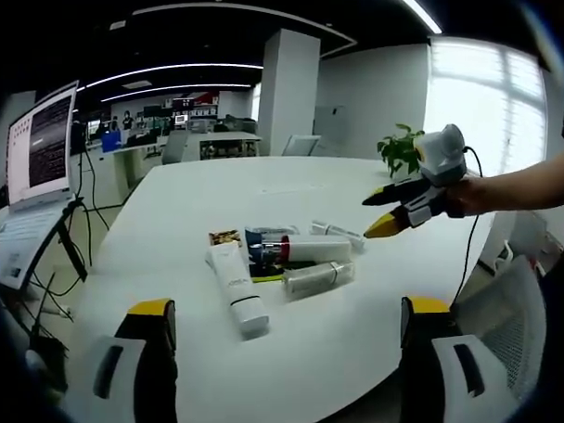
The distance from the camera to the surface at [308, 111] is 2.96m.
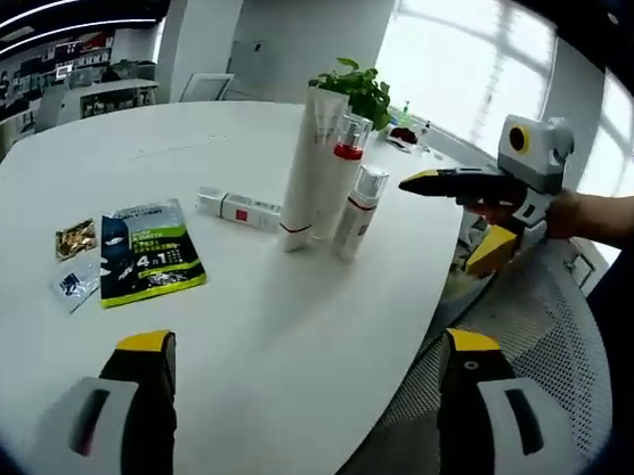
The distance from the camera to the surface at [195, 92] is 0.98m.
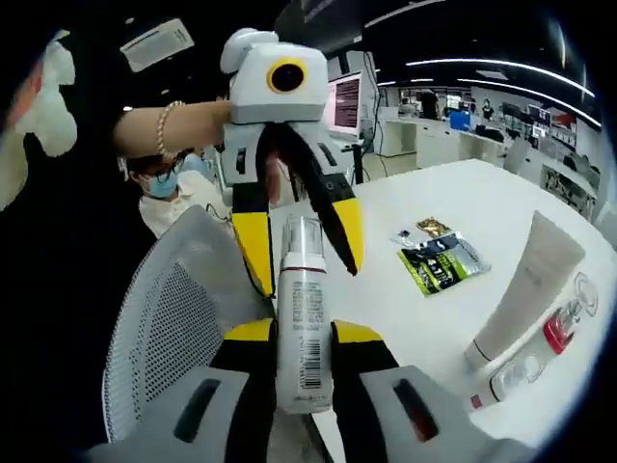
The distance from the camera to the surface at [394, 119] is 2.87m.
